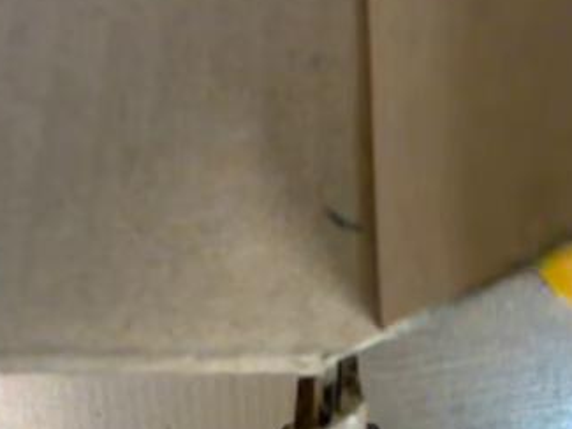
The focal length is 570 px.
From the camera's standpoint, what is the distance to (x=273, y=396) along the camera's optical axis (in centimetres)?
19.2

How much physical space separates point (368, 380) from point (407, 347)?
0.058ft

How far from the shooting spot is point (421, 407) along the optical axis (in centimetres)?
19.1

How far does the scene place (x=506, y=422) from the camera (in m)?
0.191

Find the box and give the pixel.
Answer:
[80, 141]

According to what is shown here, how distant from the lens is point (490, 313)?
19.4 cm

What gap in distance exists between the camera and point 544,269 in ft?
0.628

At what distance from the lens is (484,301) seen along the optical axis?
0.194 meters

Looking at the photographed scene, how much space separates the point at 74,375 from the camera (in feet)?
0.636

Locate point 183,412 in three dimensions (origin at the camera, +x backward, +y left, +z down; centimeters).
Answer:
(-19.2, 3.4, 6.7)

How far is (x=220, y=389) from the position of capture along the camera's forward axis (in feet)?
0.631

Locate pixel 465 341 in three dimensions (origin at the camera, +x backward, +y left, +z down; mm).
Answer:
(-193, -63, 45)
